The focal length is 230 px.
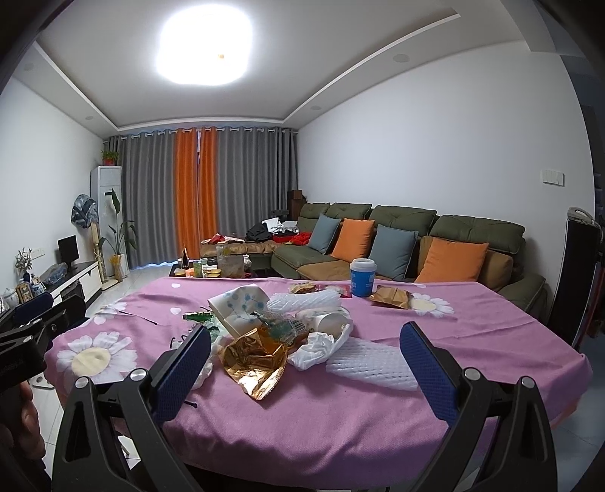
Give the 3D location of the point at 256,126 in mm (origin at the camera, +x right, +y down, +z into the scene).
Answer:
(-843, -2374, 3516)

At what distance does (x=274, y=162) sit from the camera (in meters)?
3.834

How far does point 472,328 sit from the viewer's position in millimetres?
328

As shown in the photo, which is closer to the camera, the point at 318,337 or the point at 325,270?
the point at 318,337

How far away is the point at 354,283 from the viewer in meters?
0.506

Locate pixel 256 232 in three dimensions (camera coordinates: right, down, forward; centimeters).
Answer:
(-63.9, -40.0, 305.1)

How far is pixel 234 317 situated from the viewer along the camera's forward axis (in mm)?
327

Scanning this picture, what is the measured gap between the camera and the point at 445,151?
1467mm

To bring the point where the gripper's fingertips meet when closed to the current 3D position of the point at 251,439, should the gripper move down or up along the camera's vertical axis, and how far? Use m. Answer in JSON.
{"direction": "down", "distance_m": 0.127}

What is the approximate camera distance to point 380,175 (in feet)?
7.279

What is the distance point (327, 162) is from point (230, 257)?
2.385m

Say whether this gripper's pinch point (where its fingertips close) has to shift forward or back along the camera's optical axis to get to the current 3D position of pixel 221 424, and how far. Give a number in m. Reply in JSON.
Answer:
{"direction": "forward", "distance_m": 0.048}

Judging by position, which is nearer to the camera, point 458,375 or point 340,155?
point 458,375

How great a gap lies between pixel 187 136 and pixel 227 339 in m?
4.000

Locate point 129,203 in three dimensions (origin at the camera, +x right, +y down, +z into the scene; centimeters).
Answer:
(-288.3, -96.0, 293.3)

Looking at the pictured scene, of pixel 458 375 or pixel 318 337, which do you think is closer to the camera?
pixel 458 375

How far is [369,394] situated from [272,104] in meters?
3.631

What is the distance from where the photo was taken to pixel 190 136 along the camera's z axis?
3.126 metres

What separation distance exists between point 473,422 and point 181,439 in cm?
23.7

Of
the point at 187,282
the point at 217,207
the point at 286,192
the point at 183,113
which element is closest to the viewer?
the point at 187,282

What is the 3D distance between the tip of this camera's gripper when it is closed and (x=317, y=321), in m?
0.195

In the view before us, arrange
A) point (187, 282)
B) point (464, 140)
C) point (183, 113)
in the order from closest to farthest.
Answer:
point (187, 282)
point (464, 140)
point (183, 113)

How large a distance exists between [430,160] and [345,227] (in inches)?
40.30

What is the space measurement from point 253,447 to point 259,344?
0.455 ft

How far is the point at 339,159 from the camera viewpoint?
2.852 metres

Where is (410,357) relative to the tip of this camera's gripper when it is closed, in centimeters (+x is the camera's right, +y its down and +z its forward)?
(4.9, 0.9, -3.4)

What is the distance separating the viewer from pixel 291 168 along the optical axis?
3.984 m
